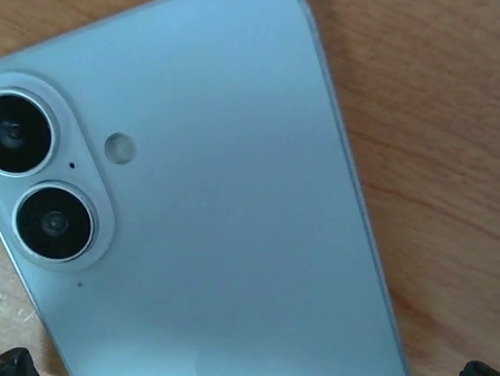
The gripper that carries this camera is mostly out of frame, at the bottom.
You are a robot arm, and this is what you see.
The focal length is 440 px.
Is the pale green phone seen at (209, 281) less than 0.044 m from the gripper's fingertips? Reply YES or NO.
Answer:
YES
